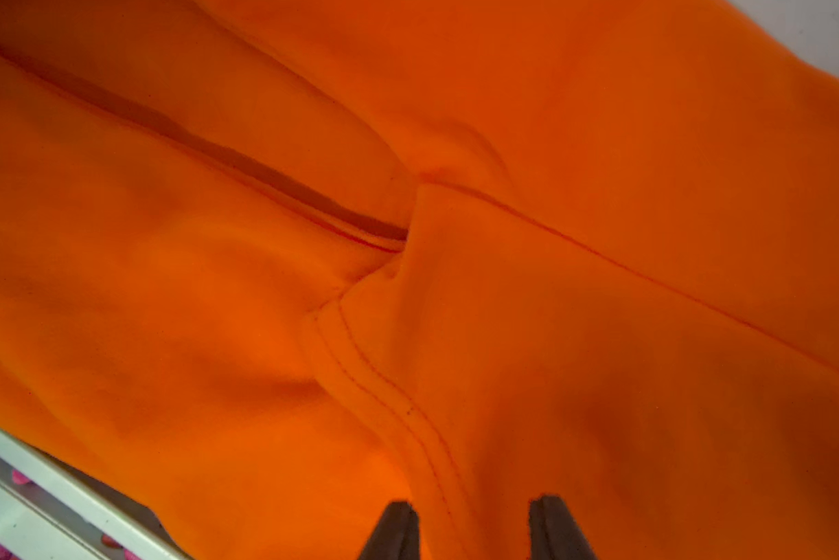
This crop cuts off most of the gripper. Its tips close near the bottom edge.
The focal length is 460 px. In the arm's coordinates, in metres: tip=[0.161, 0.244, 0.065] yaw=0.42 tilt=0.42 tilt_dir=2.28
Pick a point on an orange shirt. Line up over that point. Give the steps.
Orange shirt: pixel (736, 311)
Spot straight below the gripper: (492, 425)
Offset right in the picture ≈ 0.071 m
Offset up in the picture ≈ 0.035 m
Picture right, in the arm's axes = (cos(yaw), sin(yaw)) = (cos(0.42), sin(0.42)) = (0.913, 0.408)
Picture up, in the arm's axes = (-sin(yaw), cos(yaw)) = (-0.408, 0.913)
Move = offset right × picture right + offset up × picture up = 0.071 × (0.913, 0.408) + 0.035 × (-0.408, 0.913) = (0.051, 0.061) m
Target = tip + move = (0.161, 0.244) + (0.051, 0.061) = (0.212, 0.305) m
Length of the move = √(0.051² + 0.061²) = 0.080 m
Lined up to begin with (within 0.02 m)? 0.080 ≥ 0.02, so no
